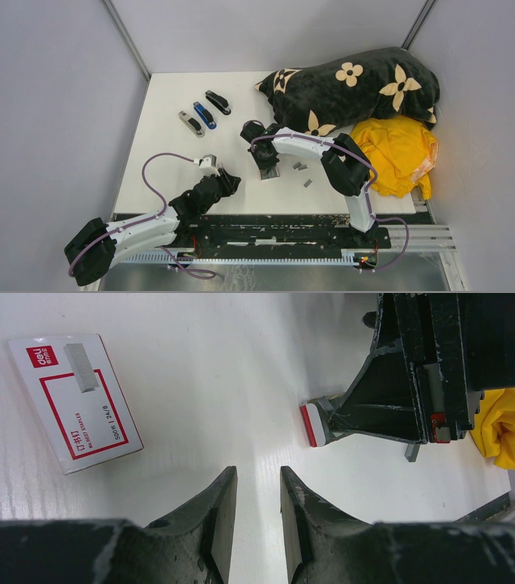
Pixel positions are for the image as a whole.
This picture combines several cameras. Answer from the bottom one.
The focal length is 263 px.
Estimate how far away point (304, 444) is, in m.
0.232
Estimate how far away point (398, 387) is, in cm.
16.5
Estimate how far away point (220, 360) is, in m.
0.196
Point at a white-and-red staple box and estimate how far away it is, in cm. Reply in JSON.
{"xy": [75, 402], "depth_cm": 13.2}
